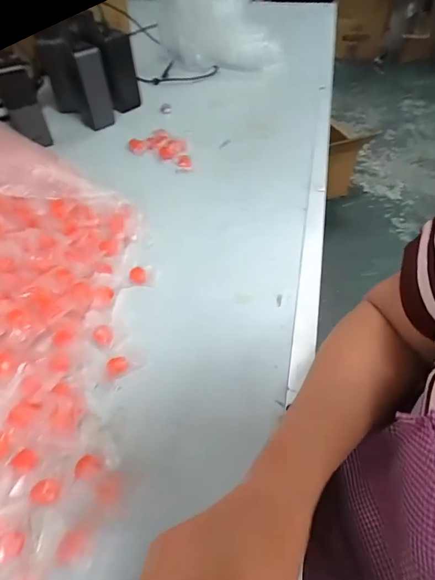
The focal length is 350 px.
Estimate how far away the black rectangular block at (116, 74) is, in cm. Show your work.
Edges: (110, 28), (126, 112)
Actual size ≈ 16.3 cm
Size in the image = √((126 − 110)² + (112 − 28)²) = 86 px
Depth = focal length × actual size ÷ size in the image = 350 × 16.3 ÷ 86 = 66.3 cm
